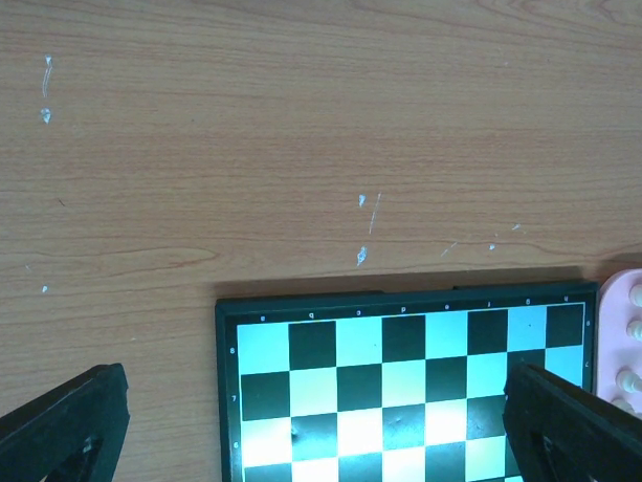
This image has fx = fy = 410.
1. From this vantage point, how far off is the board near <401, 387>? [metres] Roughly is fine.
0.28
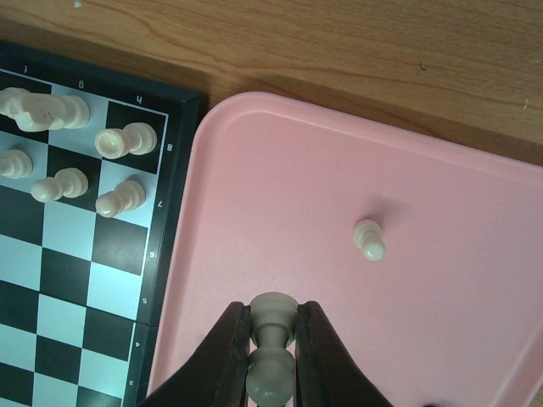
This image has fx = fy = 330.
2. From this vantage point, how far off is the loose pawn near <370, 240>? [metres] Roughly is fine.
0.16
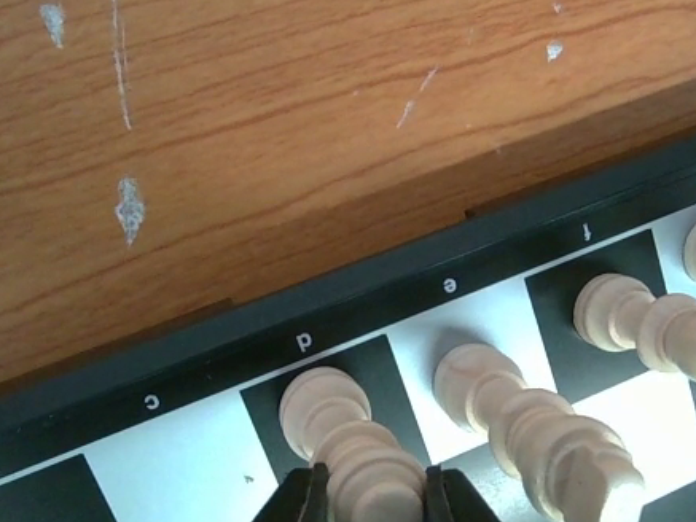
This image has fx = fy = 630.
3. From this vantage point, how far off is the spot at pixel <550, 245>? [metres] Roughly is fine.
0.13
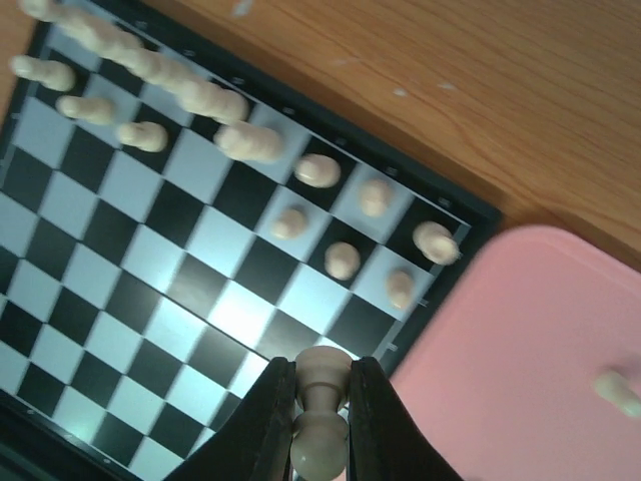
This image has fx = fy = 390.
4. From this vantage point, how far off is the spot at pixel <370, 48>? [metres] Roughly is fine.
0.21
